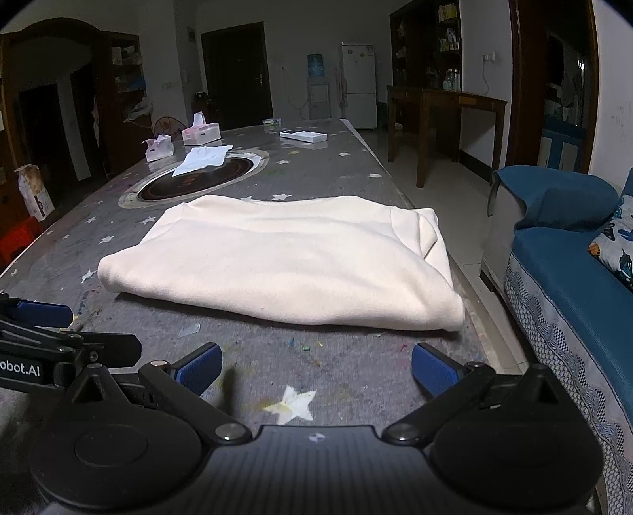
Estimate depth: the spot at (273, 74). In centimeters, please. ~391.1 centimeters
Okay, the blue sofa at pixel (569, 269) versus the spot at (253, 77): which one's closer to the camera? the blue sofa at pixel (569, 269)
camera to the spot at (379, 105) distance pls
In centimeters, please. ~401.0 centimeters
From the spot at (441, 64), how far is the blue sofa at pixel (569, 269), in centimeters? ~310.8 centimeters
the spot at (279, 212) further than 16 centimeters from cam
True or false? true
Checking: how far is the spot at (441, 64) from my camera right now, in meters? ~2.527 meters
